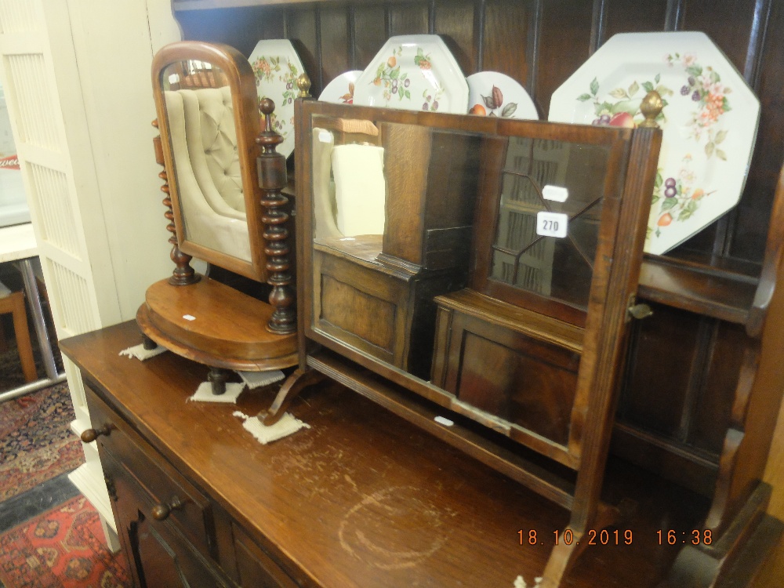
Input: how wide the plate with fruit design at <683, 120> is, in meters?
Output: 0.26
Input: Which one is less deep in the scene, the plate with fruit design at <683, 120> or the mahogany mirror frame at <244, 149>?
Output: plate with fruit design
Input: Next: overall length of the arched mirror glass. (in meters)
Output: 0.41
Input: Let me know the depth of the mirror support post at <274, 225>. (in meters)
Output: 1.35
